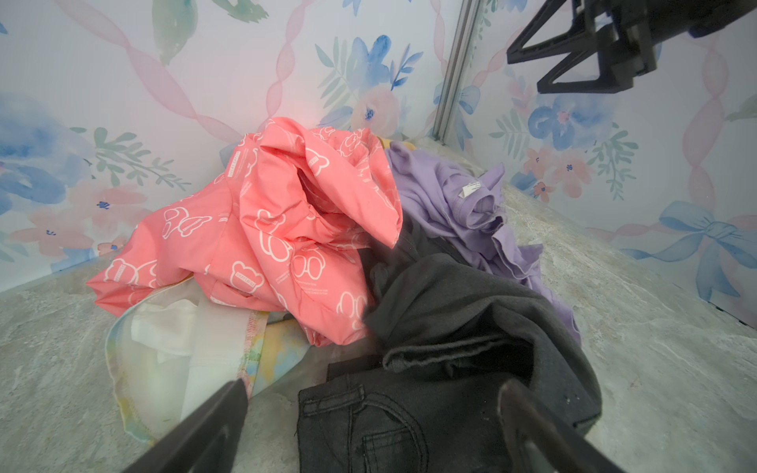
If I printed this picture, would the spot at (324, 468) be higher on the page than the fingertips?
No.
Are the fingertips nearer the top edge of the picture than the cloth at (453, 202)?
No.
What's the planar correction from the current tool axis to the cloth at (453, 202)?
0.118 m right, 0.033 m down.
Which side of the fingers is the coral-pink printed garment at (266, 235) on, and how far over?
0.095 m left.
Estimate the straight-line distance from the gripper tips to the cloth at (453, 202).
Approximately 0.318 m.
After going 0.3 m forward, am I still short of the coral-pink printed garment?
No.
